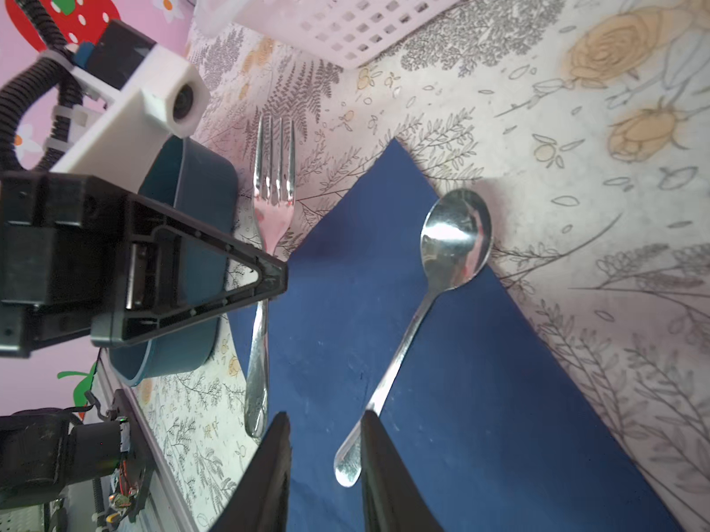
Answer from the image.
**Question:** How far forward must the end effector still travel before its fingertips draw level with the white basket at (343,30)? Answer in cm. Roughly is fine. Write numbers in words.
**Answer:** sixteen centimetres

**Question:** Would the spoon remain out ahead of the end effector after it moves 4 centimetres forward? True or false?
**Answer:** true

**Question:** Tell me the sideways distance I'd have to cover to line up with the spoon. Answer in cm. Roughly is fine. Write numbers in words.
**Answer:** seven centimetres right

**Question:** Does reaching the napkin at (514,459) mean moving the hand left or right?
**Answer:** right

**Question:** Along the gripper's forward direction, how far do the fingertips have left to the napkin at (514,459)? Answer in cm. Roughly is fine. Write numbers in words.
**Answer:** one centimetre

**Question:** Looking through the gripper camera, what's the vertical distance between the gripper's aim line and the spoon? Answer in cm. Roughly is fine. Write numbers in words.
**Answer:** four centimetres up

